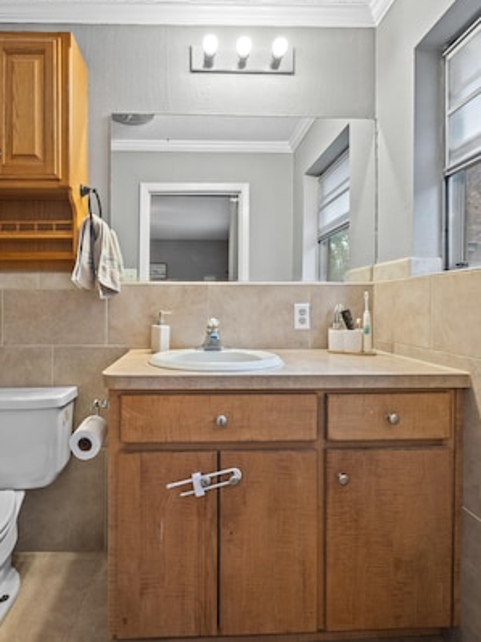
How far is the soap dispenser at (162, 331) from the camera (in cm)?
184.5
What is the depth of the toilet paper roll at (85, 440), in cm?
143.8
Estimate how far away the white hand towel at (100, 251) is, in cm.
176.7
